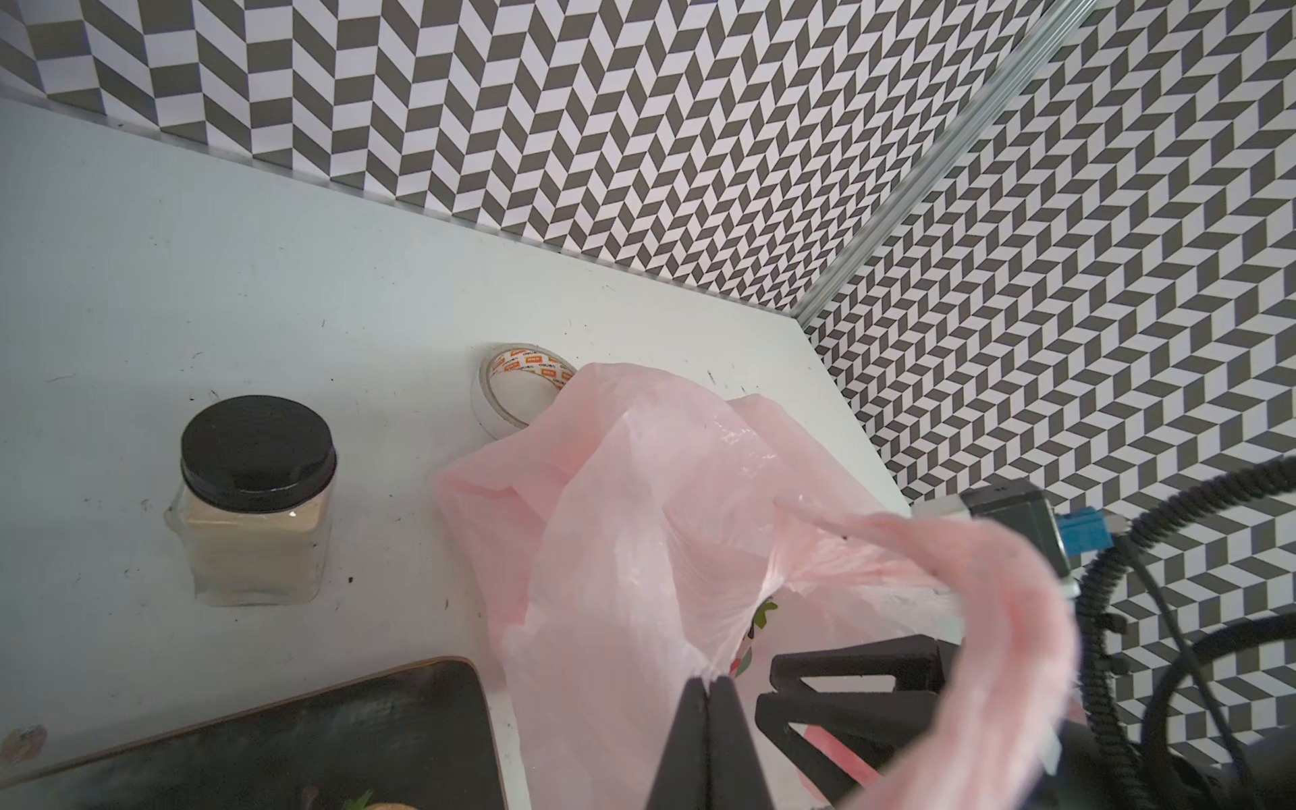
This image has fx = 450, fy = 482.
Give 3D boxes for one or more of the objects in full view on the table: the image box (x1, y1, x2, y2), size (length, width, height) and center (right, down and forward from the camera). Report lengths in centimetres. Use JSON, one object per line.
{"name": "glass jar", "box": [165, 396, 337, 605], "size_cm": [4.7, 4.5, 10.8], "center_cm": [-17.1, 5.1, 21.7]}
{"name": "tape roll", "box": [470, 344, 576, 439], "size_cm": [9.1, 5.9, 2.0], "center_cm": [-10.9, -1.4, 38.9]}

